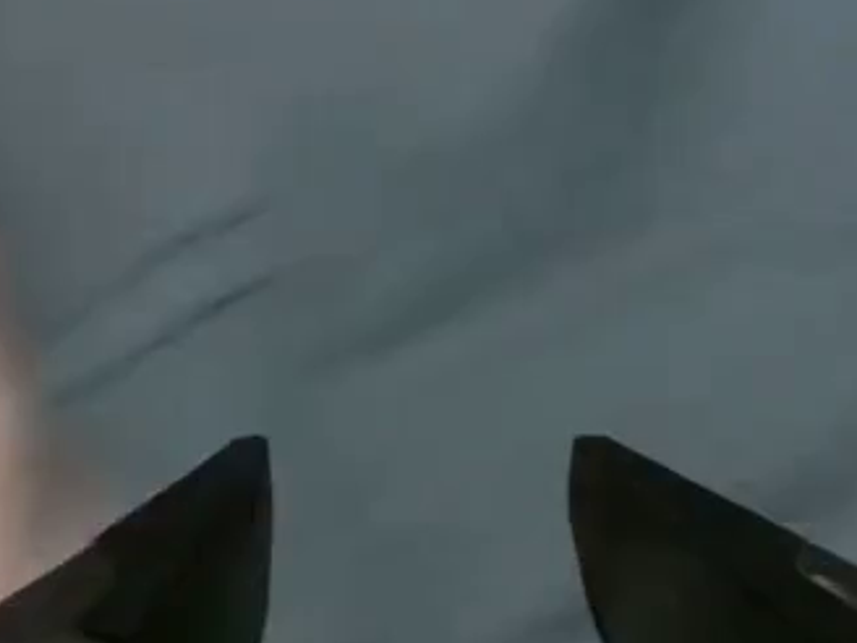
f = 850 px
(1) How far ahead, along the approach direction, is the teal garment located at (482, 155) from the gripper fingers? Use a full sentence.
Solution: The teal garment located at (482, 155) lies ahead of the gripper tips, along the gripper axis, by 3.9 in.
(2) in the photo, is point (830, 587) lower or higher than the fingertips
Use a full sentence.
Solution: In the photo, point (830, 587) appears lower than the fingertips.
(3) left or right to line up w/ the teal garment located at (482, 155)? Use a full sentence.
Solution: From the hand's current position, the teal garment located at (482, 155) is to the right.
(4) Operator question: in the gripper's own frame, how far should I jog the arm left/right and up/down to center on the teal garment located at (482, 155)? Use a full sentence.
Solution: Aligning the claw with the teal garment located at (482, 155) in the tool frame takes 0.8 in to the right and 1.1 in up.
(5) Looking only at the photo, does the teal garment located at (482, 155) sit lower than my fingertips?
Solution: No.
